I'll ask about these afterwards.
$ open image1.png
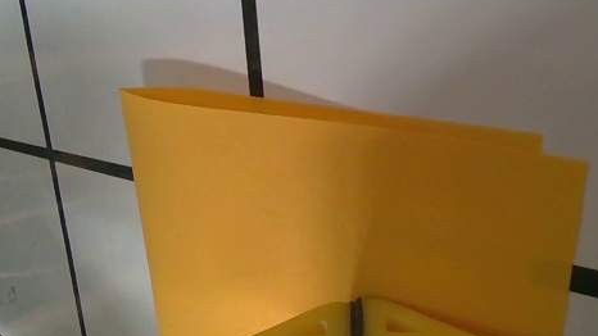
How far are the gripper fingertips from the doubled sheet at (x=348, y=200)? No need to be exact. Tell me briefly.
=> The separation between the fingertips and the doubled sheet at (x=348, y=200) measures 1 in.
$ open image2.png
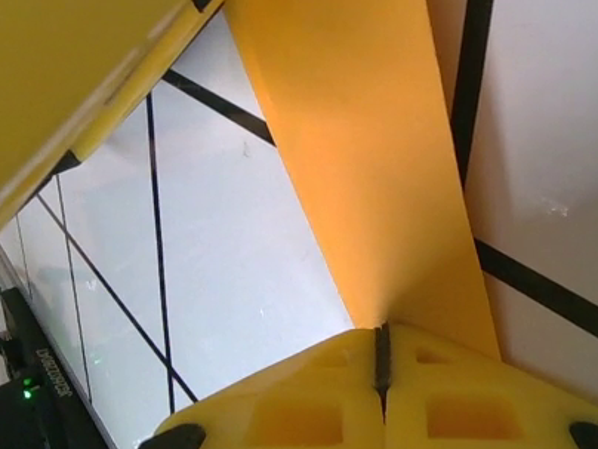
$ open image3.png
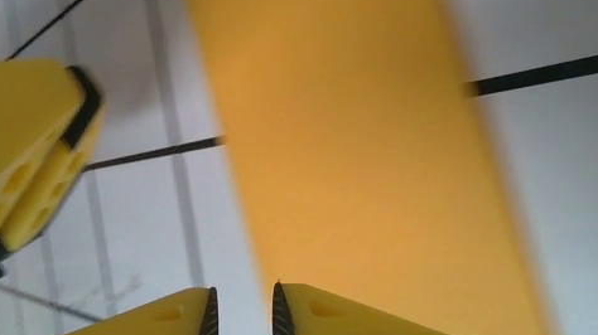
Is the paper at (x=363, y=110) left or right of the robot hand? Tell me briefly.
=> Compared with the jaws, the paper at (x=363, y=110) is off to the right.
